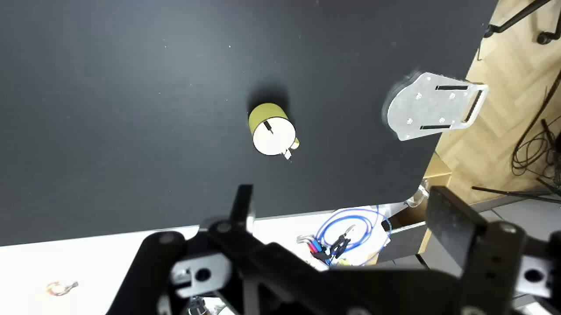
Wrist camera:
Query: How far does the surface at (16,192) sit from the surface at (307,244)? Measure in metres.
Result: 0.785 m
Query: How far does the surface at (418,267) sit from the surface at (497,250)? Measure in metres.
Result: 0.023 m
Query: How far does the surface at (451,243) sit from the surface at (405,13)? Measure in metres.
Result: 0.687 m
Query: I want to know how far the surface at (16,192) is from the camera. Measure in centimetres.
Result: 70.1 cm
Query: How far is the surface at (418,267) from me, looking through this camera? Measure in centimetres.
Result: 9.8 cm
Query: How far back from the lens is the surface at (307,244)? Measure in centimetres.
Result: 106.4 cm
